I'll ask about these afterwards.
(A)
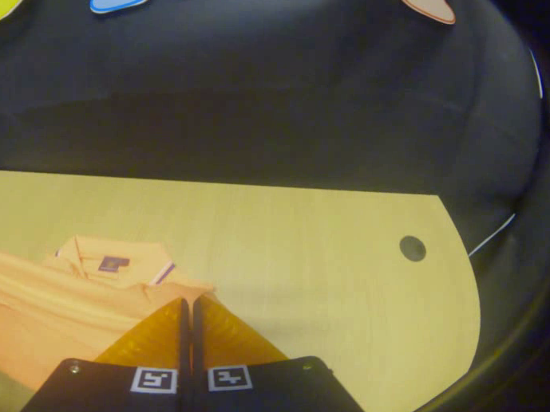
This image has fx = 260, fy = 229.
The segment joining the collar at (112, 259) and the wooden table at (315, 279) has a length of 278 millimeters.
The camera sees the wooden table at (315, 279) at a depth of 329 millimeters.
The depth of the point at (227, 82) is 334 millimeters.
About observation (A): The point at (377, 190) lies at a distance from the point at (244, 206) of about 274 millimeters.
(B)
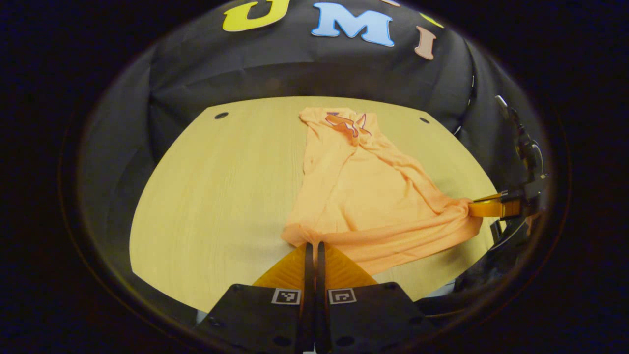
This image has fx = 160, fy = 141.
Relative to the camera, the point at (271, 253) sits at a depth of 199 millimeters.
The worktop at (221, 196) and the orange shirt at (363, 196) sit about 265 millimeters from each other.
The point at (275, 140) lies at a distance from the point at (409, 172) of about 332 millimeters.
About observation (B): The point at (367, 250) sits 191 millimeters from the camera.
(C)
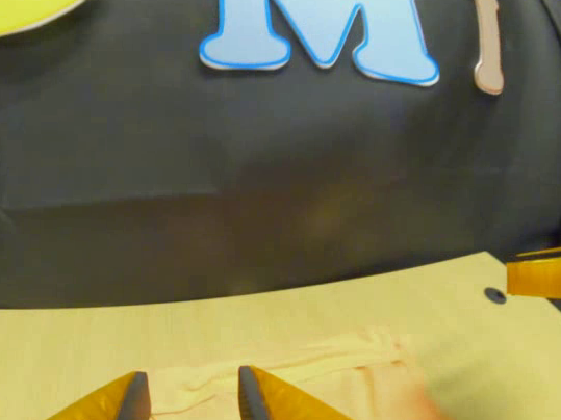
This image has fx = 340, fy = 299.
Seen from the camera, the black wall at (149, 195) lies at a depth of 417 millimeters.
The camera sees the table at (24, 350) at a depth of 312 millimeters.
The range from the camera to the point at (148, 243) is 441 millimeters.
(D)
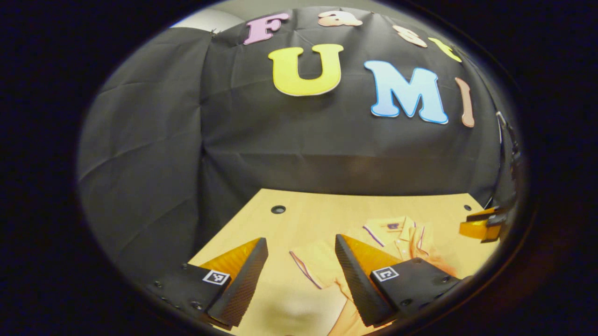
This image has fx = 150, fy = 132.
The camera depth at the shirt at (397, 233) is 343 millimeters.
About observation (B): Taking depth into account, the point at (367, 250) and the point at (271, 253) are 135 millimeters apart.
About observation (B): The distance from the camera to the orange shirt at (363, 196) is 270 millimeters.
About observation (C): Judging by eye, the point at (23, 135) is 327 millimeters from the camera.
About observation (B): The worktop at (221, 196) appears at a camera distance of 259 millimeters.
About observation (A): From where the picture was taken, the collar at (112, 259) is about 290 millimeters away.
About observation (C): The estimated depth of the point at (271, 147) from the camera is 457 millimeters.
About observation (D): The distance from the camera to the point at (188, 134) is 671 millimeters.
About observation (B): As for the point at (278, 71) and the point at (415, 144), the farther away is the point at (278, 71).
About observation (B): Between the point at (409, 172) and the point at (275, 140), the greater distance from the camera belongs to the point at (275, 140).
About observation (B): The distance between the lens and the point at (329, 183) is 282 millimeters.
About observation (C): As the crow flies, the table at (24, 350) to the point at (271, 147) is 478 millimeters.
